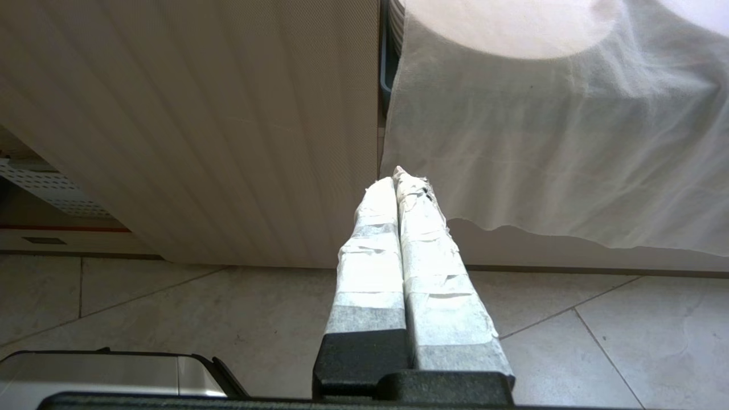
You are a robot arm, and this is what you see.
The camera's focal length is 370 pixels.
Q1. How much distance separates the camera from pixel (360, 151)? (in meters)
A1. 0.407

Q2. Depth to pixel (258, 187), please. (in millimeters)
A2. 476

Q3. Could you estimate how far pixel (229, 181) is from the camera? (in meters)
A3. 0.466

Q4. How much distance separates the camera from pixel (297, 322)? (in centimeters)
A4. 68.9

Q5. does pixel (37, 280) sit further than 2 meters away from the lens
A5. no

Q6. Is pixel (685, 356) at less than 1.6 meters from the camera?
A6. yes

